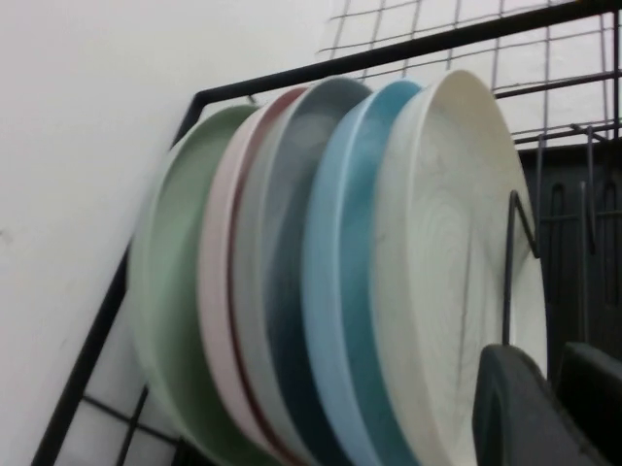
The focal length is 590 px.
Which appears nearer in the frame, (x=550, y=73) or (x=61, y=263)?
(x=61, y=263)

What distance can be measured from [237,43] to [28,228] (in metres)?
0.24

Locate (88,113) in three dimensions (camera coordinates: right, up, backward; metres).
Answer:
(-0.128, 0.072, -0.340)

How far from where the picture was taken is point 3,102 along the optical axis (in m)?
0.29

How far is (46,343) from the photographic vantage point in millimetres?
313

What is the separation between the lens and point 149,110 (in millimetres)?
381

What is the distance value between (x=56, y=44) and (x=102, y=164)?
69 mm

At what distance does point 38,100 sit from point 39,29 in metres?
0.04

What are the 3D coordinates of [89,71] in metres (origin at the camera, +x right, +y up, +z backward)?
(-0.128, 0.096, -0.342)

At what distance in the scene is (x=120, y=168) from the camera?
359 mm

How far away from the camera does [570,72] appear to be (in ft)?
1.60

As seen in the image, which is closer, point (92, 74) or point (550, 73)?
point (92, 74)

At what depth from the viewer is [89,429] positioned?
1.111 feet

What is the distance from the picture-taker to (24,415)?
0.987 ft

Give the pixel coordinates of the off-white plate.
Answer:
[437,273]

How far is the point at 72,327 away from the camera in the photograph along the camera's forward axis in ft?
1.08

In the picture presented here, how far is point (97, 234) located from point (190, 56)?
0.498ft

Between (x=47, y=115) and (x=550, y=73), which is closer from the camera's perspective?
(x=47, y=115)
